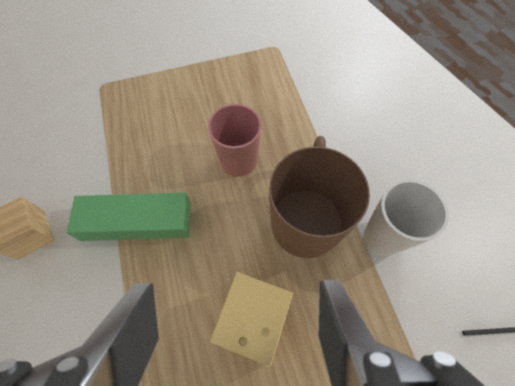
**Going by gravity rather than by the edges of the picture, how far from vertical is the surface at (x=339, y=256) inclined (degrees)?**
90°

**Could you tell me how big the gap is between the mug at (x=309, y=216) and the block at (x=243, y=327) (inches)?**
1.7 inches

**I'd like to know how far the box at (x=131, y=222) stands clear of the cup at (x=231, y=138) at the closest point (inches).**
2.1 inches

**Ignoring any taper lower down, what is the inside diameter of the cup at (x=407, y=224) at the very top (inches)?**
2.1 inches

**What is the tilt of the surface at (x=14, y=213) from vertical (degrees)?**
90°

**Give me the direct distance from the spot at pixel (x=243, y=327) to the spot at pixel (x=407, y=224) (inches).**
8.0 inches

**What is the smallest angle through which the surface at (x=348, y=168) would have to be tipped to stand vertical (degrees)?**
1°

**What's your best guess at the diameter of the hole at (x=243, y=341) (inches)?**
0.3 inches

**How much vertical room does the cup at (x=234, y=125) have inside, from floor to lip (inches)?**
2.6 inches

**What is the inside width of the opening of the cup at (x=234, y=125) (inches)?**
2.1 inches

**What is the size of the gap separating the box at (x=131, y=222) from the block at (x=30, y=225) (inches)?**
1.1 inches

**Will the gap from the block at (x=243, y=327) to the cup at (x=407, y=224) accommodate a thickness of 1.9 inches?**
yes

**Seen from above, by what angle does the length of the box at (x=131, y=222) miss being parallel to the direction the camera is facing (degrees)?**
89°

